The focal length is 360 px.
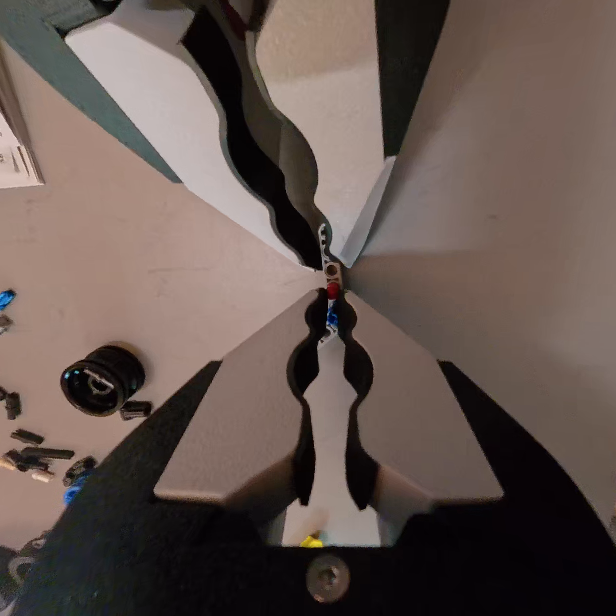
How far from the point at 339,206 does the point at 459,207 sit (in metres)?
0.063

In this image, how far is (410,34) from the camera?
0.069m

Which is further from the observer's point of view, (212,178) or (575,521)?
(212,178)

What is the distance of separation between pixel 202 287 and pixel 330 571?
0.144 metres

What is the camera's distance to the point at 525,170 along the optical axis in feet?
0.448

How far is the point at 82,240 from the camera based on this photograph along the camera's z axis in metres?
0.175

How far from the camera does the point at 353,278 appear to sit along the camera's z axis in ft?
0.530

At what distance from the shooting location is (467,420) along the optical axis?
0.076m

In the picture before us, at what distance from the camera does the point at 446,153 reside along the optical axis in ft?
0.457

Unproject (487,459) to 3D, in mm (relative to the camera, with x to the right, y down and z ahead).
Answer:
(36, 30, 67)

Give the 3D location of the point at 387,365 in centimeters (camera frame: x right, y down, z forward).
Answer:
(2.2, 1.6, 9.3)

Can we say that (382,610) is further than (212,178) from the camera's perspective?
No

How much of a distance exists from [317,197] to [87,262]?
0.421 ft

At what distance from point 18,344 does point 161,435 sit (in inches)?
6.92

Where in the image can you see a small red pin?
(333, 289)

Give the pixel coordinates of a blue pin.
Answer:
[332,314]

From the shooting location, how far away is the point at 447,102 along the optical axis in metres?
0.134

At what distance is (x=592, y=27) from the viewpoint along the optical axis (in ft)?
0.393

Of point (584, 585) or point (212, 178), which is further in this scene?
point (212, 178)
